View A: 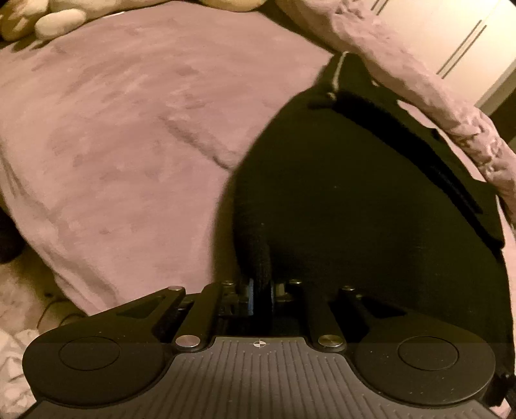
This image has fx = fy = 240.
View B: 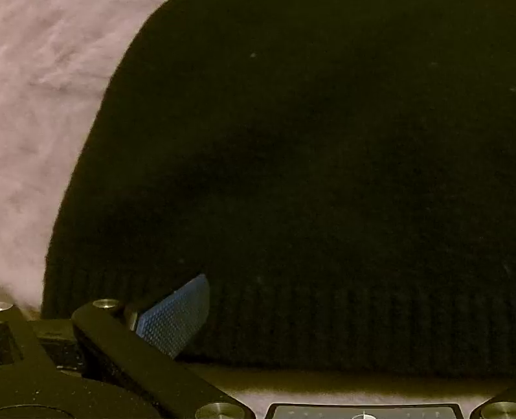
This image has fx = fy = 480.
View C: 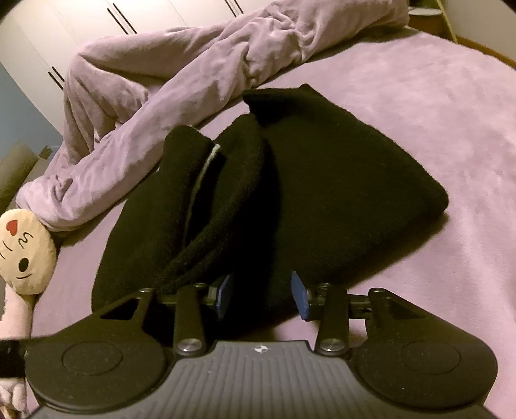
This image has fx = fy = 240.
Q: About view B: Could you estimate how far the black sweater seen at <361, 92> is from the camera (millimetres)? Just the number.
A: 269
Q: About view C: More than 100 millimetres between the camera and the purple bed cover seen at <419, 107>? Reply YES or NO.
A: YES
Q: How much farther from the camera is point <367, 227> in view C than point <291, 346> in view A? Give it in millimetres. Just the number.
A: 84
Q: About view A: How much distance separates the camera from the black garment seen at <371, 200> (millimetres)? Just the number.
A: 232
